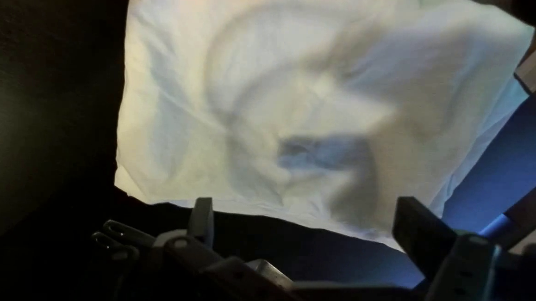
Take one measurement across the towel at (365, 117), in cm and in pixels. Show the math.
Physical size ≈ 37.2 cm
Endpoints: (123, 96), (499, 129)
Apparent size = √((499 - 123)² + (129 - 96)²) = 377 px
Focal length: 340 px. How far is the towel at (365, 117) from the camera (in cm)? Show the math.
Distance = focal length · physical size / apparent size = 340 · 37.2 / 377 = 33.5 cm
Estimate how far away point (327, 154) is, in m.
0.34
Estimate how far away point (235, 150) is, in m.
0.34
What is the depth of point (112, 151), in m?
0.33
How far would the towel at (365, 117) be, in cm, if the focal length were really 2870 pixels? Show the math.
Distance = focal length · physical size / apparent size = 2870 · 37.2 / 377 = 283.2 cm
